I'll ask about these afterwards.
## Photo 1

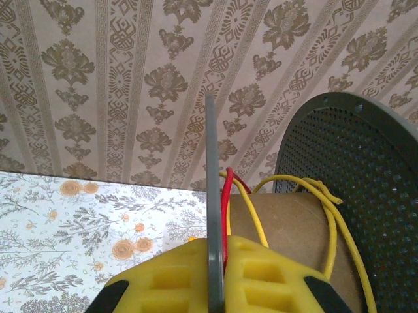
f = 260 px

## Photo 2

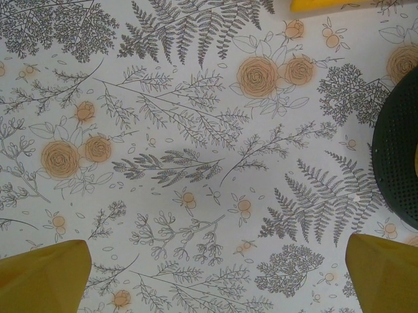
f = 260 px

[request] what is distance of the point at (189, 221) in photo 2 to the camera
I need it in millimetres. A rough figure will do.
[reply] Its depth is about 265 mm.
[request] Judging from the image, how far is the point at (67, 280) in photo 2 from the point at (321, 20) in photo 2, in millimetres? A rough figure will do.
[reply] Somewhere around 282 mm.
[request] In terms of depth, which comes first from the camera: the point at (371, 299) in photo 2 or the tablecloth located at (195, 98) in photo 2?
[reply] Pretty sure it's the point at (371, 299) in photo 2.
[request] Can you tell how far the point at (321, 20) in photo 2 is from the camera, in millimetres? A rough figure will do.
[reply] Around 244 mm.
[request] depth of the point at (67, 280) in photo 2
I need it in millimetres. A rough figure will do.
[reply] Depth: 82 mm.
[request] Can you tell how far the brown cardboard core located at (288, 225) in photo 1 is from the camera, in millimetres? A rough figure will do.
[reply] Roughly 115 mm.
